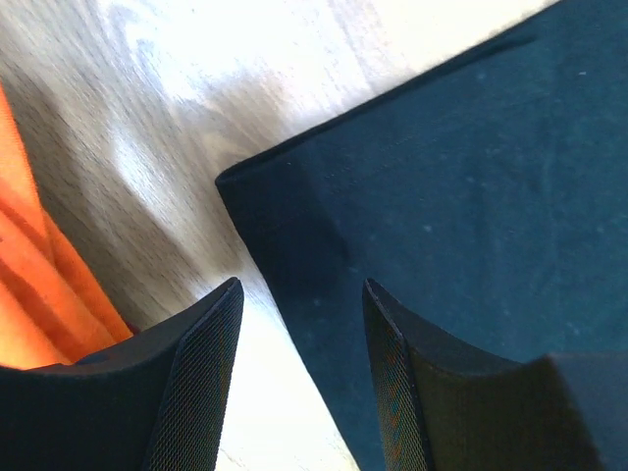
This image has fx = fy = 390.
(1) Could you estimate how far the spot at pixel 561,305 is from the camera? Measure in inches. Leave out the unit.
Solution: 8.0
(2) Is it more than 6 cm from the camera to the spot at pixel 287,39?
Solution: yes
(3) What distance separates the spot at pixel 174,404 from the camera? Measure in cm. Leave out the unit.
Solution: 8.3
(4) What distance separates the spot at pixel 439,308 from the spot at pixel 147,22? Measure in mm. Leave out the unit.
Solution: 168
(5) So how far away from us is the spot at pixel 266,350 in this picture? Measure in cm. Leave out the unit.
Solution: 17.4
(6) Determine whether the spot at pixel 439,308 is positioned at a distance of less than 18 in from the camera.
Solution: yes
